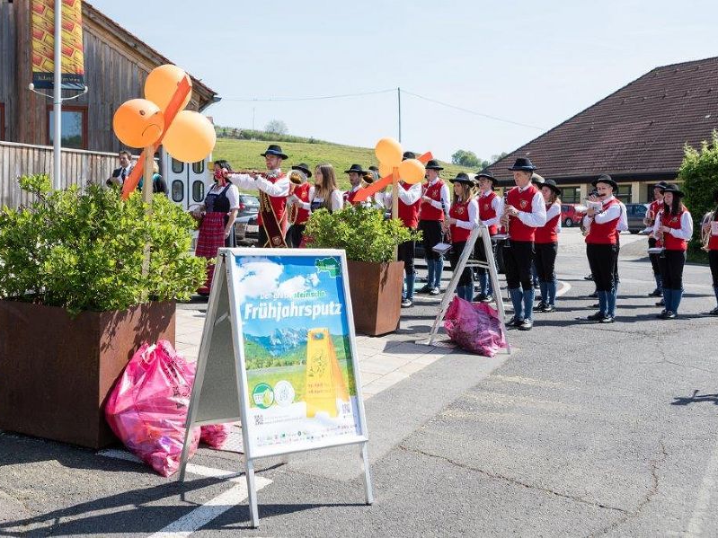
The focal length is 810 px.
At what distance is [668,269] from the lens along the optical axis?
12013 millimetres

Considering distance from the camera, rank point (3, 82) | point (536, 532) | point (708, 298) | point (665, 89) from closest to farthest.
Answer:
1. point (536, 532)
2. point (708, 298)
3. point (3, 82)
4. point (665, 89)

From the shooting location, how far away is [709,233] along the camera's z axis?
1265 centimetres

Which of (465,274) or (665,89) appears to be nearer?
(465,274)

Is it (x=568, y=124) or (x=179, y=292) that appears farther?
(x=568, y=124)

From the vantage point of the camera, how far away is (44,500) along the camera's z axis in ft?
14.1

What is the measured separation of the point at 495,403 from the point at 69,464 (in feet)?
11.2

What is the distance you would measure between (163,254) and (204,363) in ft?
3.60

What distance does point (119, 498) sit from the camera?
4.38m

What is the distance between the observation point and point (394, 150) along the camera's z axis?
33.2ft

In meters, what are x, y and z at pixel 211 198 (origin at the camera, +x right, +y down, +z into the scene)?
(-2.07, -1.00, 11.36)

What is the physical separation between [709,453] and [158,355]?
3.74 m

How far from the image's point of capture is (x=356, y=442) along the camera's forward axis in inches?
179

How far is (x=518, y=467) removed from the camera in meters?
5.12

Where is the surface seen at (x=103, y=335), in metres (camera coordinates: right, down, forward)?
(-1.57, 0.41, 4.95)

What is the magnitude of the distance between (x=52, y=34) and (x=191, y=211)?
27.7ft

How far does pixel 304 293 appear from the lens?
4.66 meters

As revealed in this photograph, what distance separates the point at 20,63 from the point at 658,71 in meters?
35.6

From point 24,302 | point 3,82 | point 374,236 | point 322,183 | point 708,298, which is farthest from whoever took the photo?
point 3,82

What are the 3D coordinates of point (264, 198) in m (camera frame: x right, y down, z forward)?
(-1.30, -0.98, 11.14)

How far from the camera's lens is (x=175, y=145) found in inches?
226

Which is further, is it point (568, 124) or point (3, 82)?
point (568, 124)

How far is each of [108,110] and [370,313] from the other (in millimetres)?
16002
